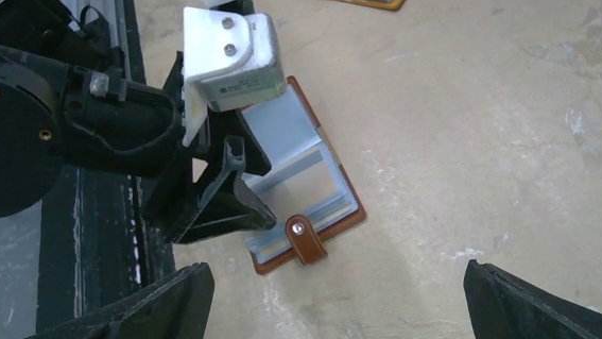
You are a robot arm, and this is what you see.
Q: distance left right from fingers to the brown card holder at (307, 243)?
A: Left 2.5 cm
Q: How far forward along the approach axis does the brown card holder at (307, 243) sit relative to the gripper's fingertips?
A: ~14.5 cm
